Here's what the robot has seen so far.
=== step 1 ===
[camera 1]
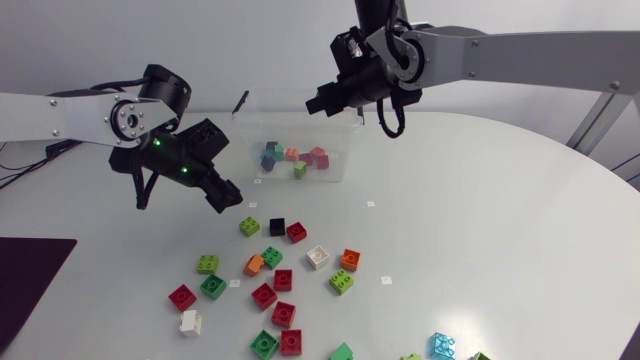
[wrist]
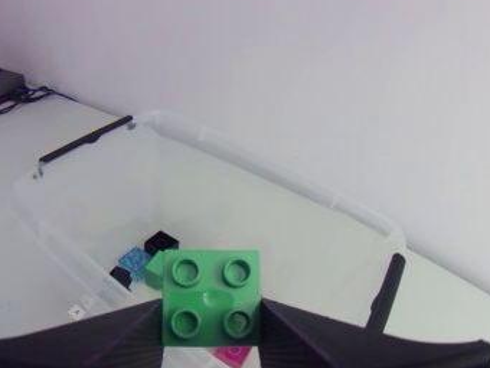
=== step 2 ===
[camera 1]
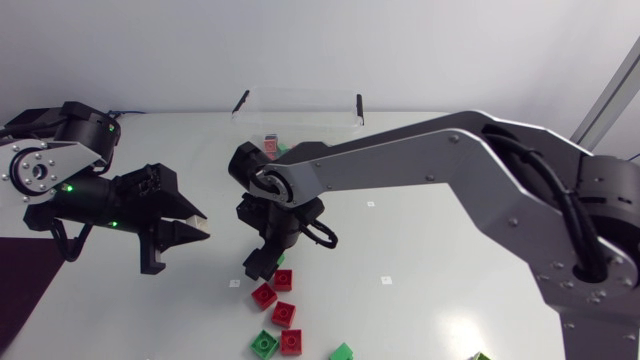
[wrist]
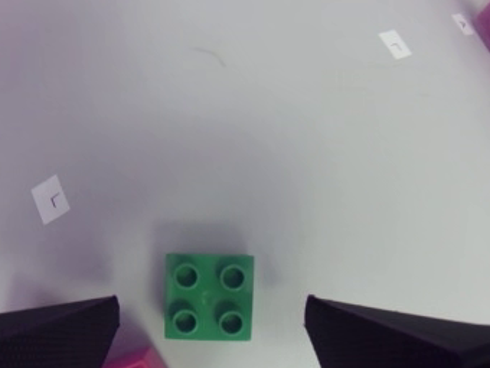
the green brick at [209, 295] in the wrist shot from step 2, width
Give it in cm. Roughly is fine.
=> 3
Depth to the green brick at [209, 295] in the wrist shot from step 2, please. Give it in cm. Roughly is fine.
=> 11
